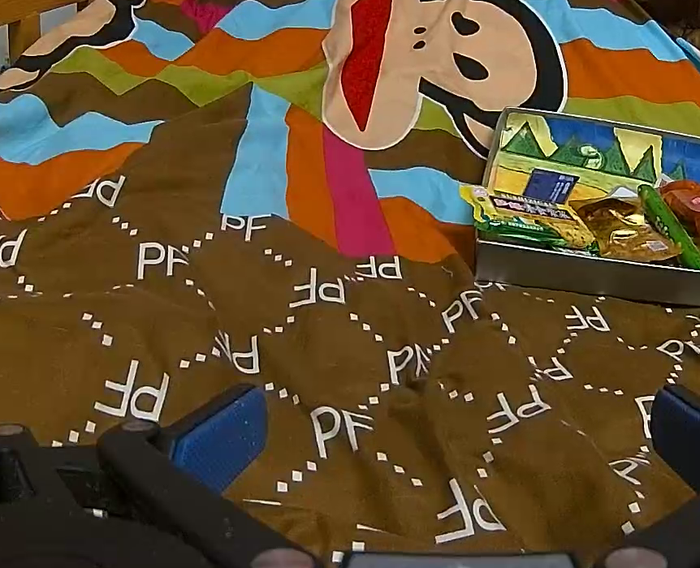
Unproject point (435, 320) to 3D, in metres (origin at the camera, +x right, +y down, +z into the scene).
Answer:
(0.052, 0.023, 0.365)

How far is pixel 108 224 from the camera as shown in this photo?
1.101 feet

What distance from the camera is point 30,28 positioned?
1.900ft

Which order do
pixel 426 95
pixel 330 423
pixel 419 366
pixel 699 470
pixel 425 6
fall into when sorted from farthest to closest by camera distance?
pixel 425 6, pixel 426 95, pixel 419 366, pixel 330 423, pixel 699 470

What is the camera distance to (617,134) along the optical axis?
22.35 inches

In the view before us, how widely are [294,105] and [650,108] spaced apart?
393 mm

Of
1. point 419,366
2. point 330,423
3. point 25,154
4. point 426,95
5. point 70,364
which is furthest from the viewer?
point 426,95

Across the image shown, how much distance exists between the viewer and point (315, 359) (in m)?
0.309

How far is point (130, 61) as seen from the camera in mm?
573

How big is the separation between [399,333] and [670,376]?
0.526ft

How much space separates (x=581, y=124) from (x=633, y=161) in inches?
2.62

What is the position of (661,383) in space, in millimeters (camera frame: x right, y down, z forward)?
(176, 60, 310)

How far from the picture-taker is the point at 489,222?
1.351ft

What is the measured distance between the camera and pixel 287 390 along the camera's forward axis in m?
0.287

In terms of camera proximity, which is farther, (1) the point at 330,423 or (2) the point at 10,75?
(2) the point at 10,75

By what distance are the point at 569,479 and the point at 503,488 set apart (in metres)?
0.029

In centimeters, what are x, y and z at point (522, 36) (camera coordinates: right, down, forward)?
(19.9, -29.7, 65.6)

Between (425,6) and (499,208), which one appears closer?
(499,208)

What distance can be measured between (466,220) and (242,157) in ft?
0.619

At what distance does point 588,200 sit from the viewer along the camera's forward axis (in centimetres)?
47.5

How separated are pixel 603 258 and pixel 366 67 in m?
0.331

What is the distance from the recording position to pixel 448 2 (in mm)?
653

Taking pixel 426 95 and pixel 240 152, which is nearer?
pixel 240 152
